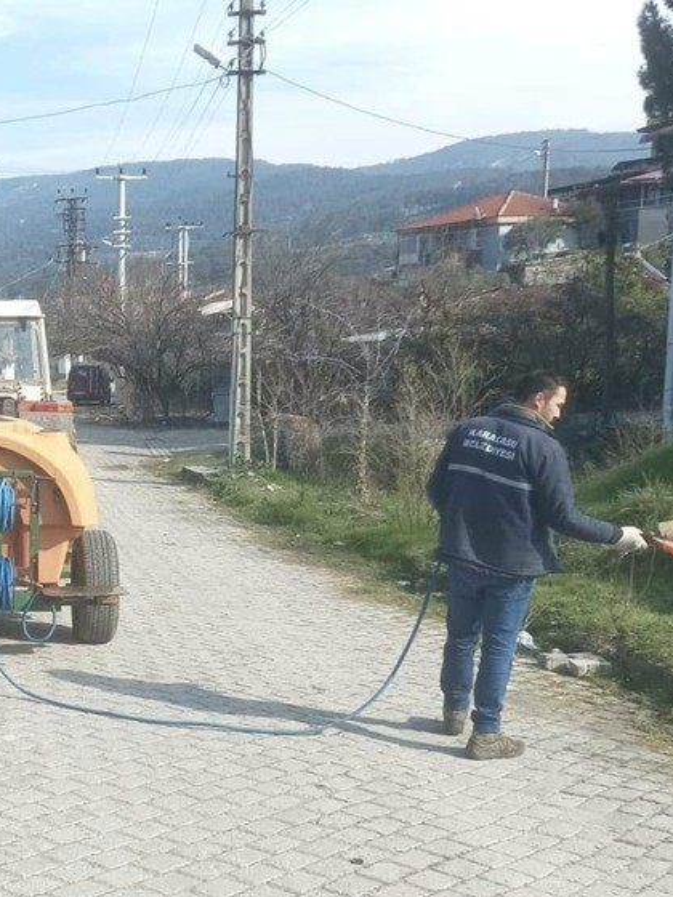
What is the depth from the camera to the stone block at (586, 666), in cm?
784.8
